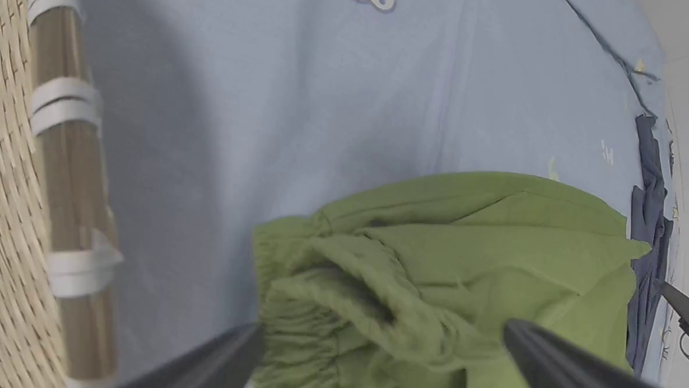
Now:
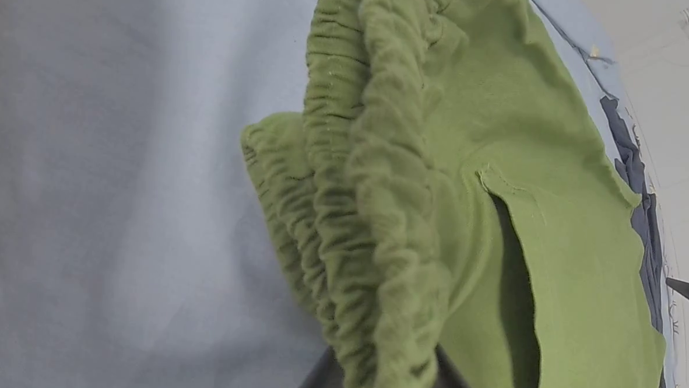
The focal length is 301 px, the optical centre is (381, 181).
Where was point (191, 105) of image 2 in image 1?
[219, 220]
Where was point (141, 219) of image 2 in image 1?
[193, 301]
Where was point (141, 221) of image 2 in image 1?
[193, 302]
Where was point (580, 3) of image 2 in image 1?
[633, 14]
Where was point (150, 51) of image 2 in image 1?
[185, 177]
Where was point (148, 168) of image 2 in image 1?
[194, 269]
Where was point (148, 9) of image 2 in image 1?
[179, 135]
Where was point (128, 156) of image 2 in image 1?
[181, 262]
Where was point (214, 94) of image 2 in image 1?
[235, 209]
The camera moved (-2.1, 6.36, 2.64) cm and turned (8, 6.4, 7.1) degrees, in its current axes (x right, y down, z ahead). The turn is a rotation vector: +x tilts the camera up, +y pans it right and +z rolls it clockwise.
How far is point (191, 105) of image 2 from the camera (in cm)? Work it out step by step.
In image 1: (219, 220)
Lens distortion: too large to triangulate
Depth by eye ≈ 7.8 cm
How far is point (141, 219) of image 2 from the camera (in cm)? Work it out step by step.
In image 1: (193, 301)
Lens distortion: too large to triangulate
Depth by eye ≈ 6.2 cm
